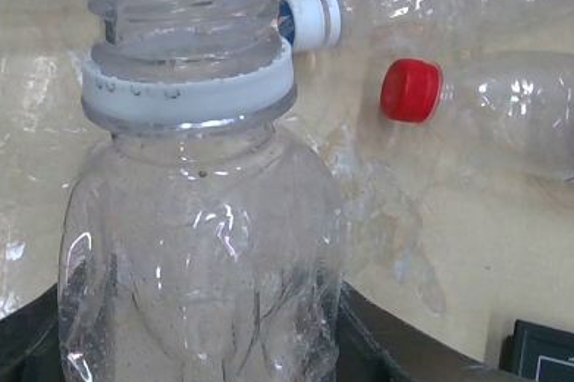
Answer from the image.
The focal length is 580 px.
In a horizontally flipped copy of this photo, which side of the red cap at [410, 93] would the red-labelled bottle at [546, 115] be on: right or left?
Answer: left
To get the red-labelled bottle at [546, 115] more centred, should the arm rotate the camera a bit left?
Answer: no
